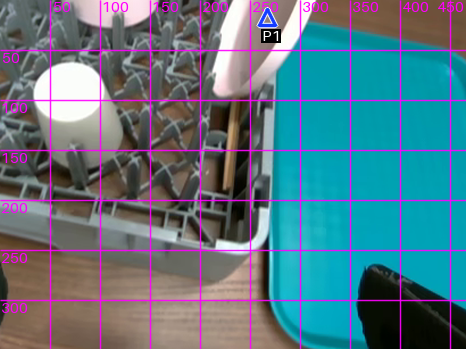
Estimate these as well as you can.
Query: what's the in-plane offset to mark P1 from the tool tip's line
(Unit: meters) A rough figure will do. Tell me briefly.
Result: 0.09 metres right and 0.02 metres up, roughly.
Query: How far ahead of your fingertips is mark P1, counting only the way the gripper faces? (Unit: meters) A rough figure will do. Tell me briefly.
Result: Roughly 0.35 metres ahead of the tips.
